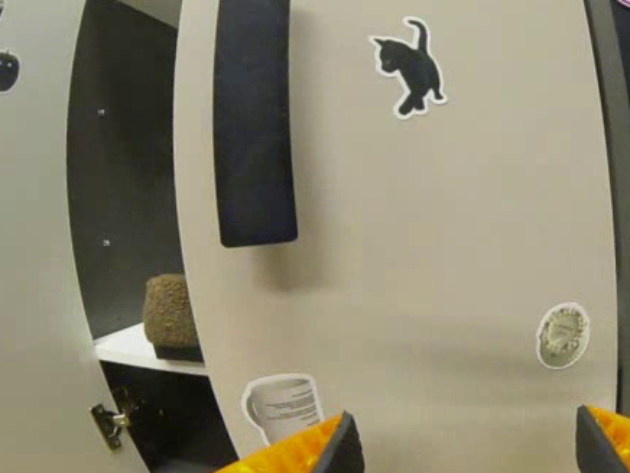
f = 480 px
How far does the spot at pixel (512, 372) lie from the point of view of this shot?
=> It's 28.3 cm away.
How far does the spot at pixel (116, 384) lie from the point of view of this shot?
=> It's 48.9 cm away.
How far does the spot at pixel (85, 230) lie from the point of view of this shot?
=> It's 49.6 cm away.
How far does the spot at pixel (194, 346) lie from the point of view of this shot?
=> It's 40.2 cm away.
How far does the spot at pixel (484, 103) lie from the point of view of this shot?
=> It's 26.6 cm away.
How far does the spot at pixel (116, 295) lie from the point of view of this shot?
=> It's 54.0 cm away.
